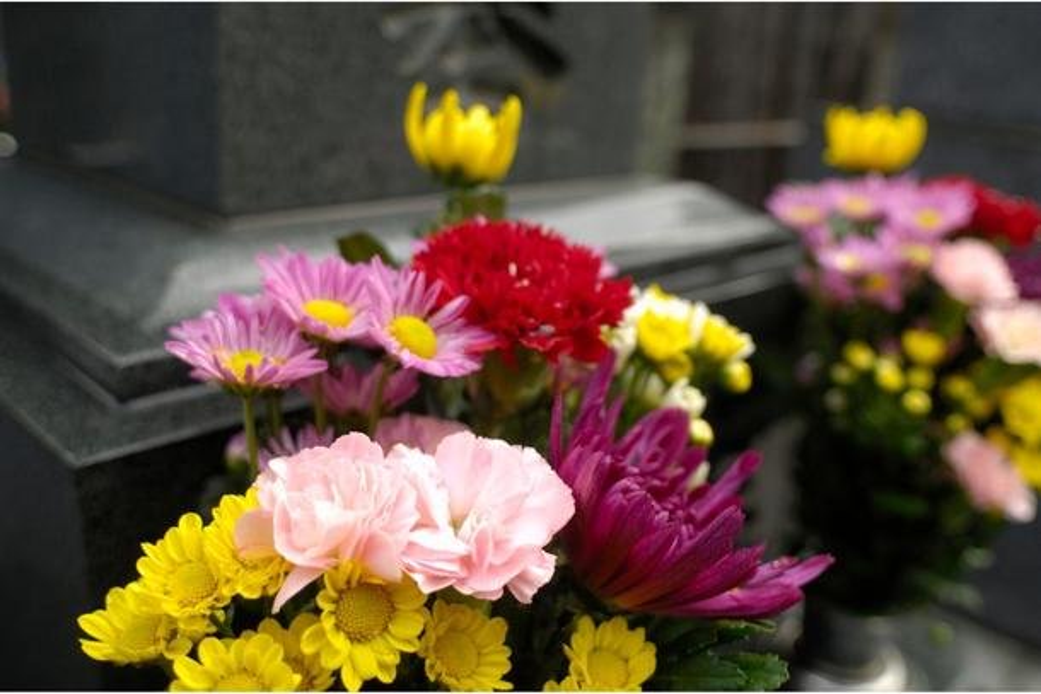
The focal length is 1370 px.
**Question:** Decide: the purple chrysanthemum at <662, 520> or the pink carnation at <331, 512>, larger in actual size.
**Answer:** the purple chrysanthemum

**Question:** Let me check the distance from the pink carnation at <331, 512> to the purple chrysanthemum at <662, 520>. In centimetres, please.
**Answer:** 10.4 cm

**Question:** how long is the thing, the pink daisy at <244, 347>
In centimetres, please.
**Answer:** 5.4 cm

